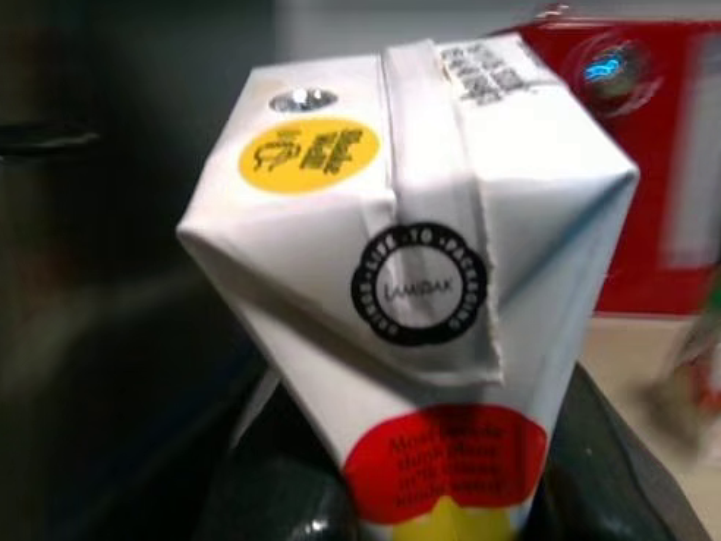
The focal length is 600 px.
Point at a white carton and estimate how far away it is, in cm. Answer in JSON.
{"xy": [406, 236], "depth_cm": 5.4}
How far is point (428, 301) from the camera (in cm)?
5.5
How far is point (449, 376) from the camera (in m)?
0.056
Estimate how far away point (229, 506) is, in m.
0.058
